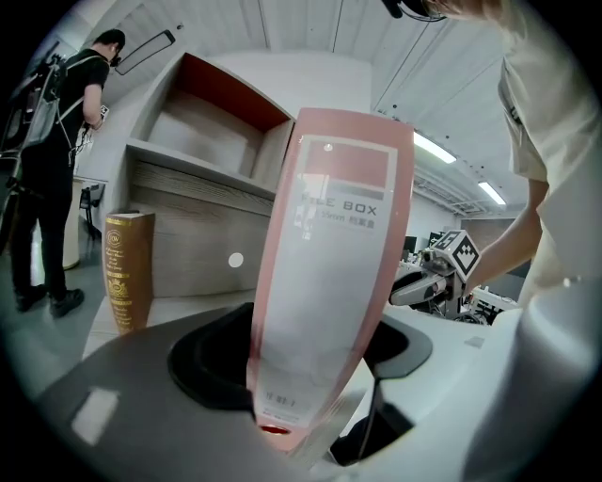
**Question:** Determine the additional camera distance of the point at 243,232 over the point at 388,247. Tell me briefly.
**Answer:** I'd say 35.7cm.

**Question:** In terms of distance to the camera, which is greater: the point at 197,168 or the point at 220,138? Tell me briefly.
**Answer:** That would be the point at 220,138.

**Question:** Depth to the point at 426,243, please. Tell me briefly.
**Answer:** The depth is 351.9cm.

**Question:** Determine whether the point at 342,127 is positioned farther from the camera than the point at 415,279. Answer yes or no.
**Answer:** No

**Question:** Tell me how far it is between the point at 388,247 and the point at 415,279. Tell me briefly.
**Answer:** Just about 27.5cm.

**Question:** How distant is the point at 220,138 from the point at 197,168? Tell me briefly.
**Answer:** I get 16.7cm.

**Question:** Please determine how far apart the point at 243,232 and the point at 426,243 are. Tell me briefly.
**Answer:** The distance is about 502.7cm.

